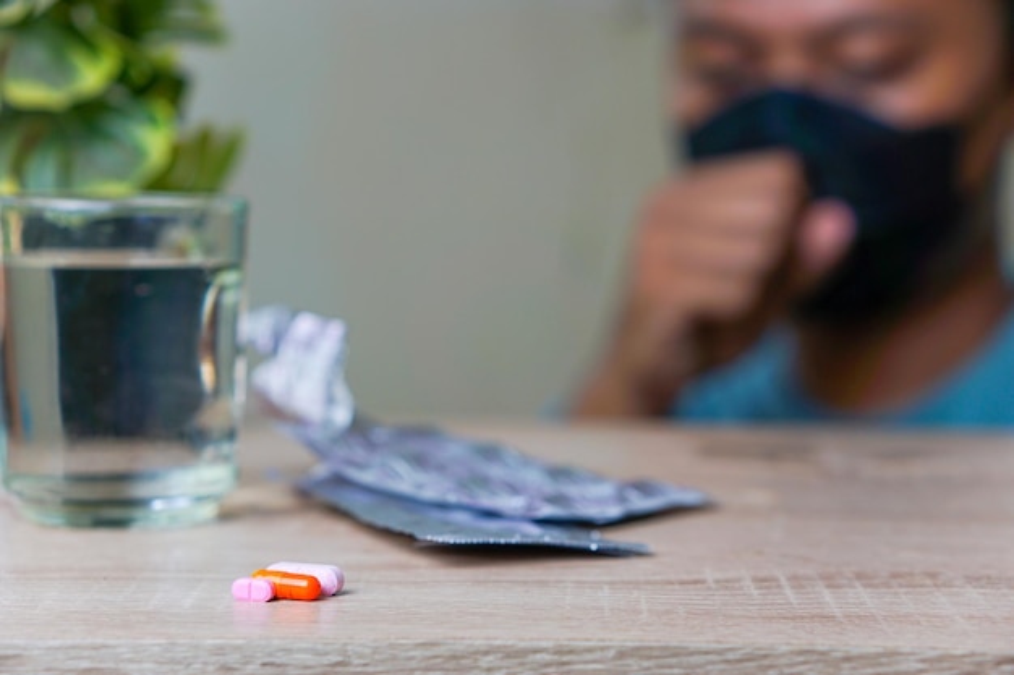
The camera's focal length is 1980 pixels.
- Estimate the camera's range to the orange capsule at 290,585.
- 44.2 cm
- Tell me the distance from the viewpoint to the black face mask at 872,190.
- 91.6 cm
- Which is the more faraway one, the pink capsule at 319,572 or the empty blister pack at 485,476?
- the empty blister pack
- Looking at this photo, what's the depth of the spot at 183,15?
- 66.0 cm
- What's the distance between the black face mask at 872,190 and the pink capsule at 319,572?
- 52.9 cm
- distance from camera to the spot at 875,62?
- 91.7 cm
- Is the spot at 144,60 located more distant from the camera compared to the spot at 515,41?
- no
